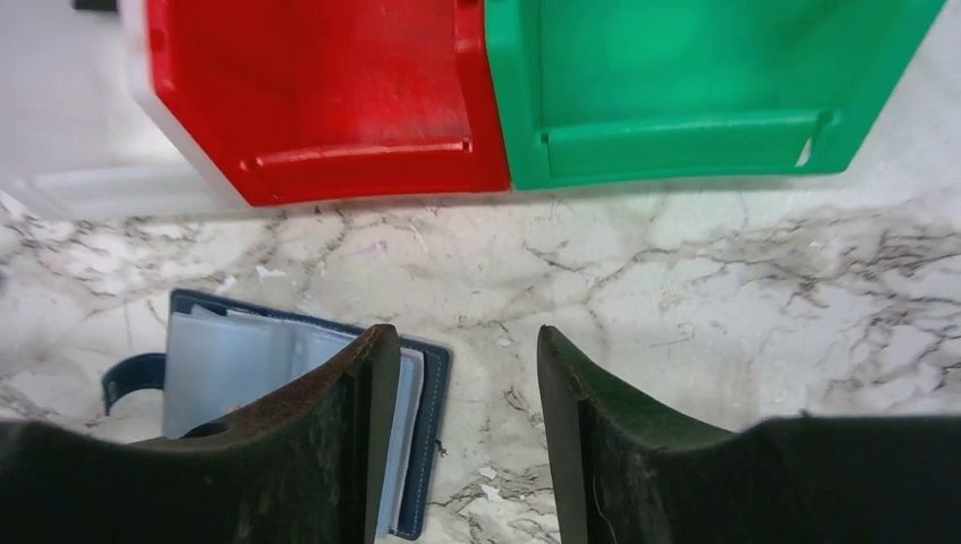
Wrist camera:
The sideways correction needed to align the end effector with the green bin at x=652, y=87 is 3.0 inches to the right.
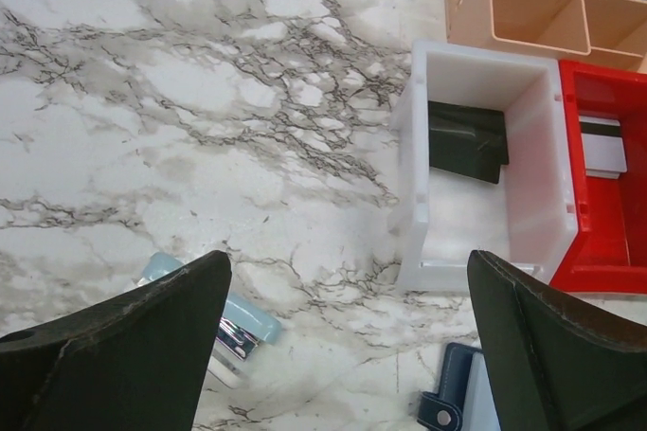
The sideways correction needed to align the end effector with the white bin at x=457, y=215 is 3.3 inches to the right.
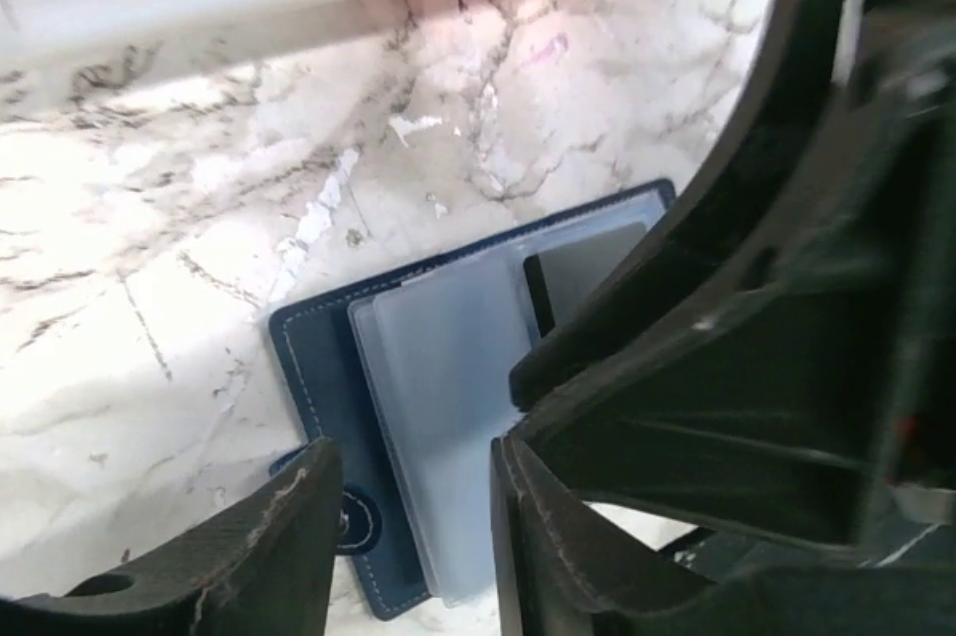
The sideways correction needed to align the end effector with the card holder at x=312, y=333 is 1.3 inches to the left.
